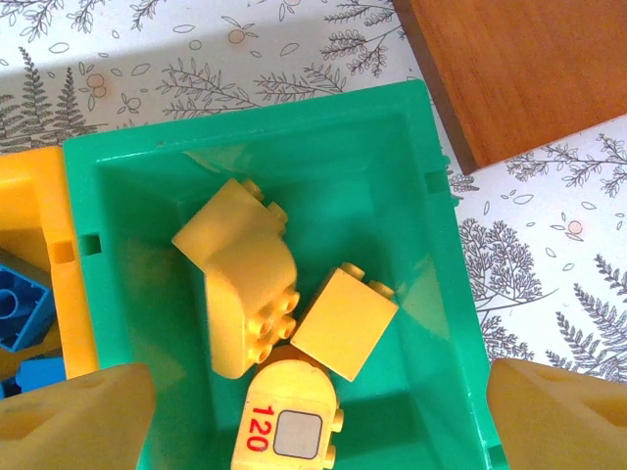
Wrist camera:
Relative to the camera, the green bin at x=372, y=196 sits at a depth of 19 centimeters.
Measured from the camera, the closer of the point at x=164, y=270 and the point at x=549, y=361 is the point at x=164, y=270.
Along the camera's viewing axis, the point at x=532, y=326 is 20 centimeters out.
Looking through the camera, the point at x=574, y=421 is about 6 centimeters away.
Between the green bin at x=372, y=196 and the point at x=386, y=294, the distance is 5 centimeters.
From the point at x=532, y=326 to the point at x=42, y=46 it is 30 centimeters.
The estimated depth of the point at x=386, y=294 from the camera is 17 centimeters.
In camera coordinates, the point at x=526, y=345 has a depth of 20 centimeters.
